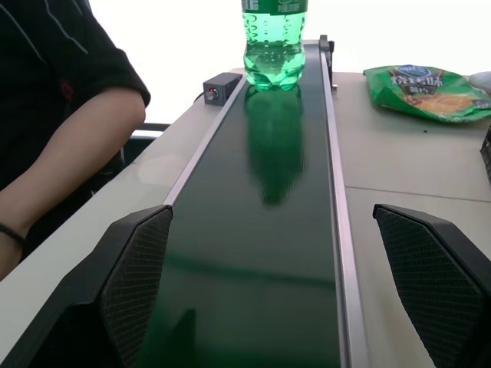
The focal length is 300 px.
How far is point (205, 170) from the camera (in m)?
0.180
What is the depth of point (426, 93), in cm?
40.5
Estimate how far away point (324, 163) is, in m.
0.176
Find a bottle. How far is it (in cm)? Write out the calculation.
Position in the image: (273, 46)
Edges: (246, 45), (302, 45)
Span in pixels = 302 - 246 = 56 px
True span ≈ 5.6 cm
Depth = focal length × true span / span in pixels = 300 × 5.6 / 56 = 30.0 cm
